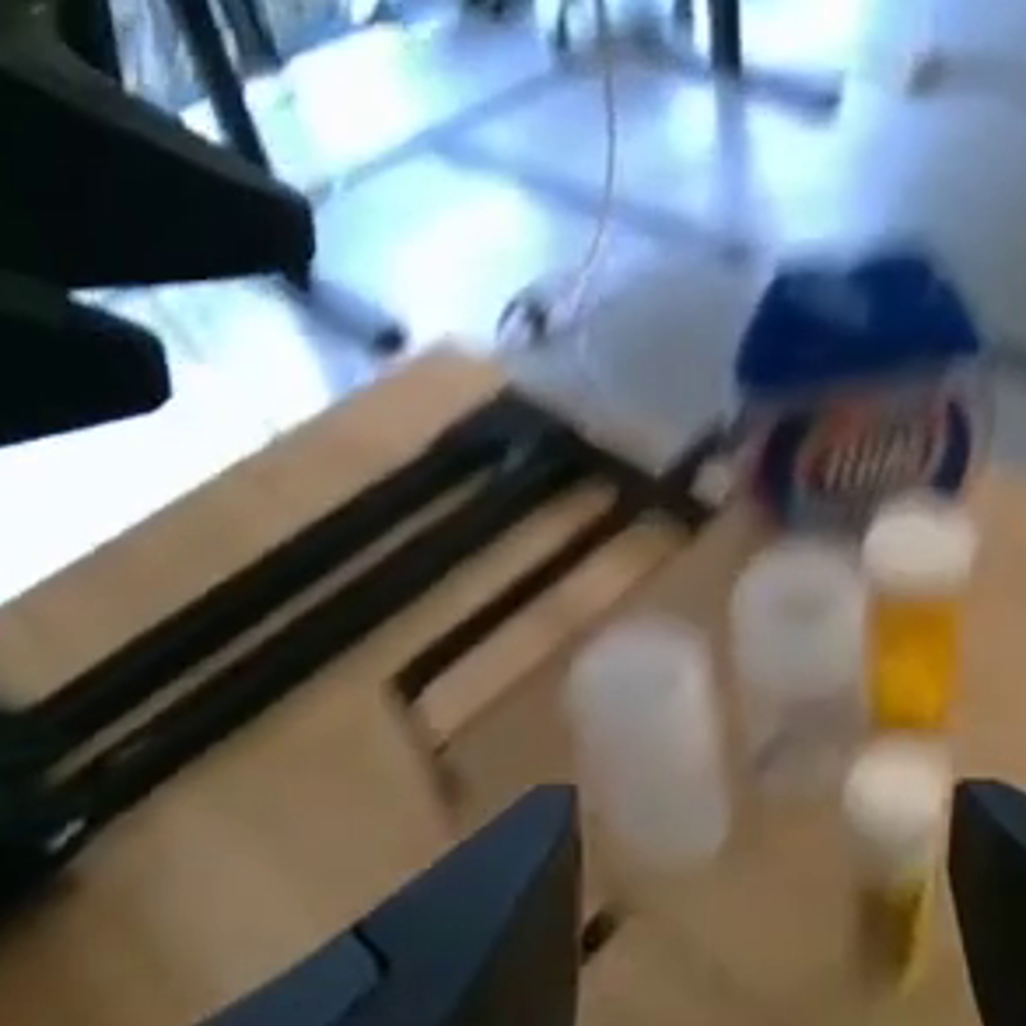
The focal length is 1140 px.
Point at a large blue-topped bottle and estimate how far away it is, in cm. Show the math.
Location: (859, 372)
Edge pixels: (740, 403), (984, 376)
Size in the image = √((984 − 740)² + (403 − 376)²) = 245 px
Physical size ≈ 6.7 cm
Distance from the camera = focal length × physical size ÷ size in the image = 1140 × 6.7 ÷ 245 = 31.2 cm
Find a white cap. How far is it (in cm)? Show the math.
Location: (922, 541)
Edge pixels: (863, 544), (975, 544)
Size in the image = 975 − 863 = 112 px
Physical size ≈ 2.6 cm
Distance from the camera = focal length × physical size ÷ size in the image = 1140 × 2.6 ÷ 112 = 26.5 cm
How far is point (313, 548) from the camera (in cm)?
59.8
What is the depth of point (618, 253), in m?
2.522
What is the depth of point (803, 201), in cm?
258.2
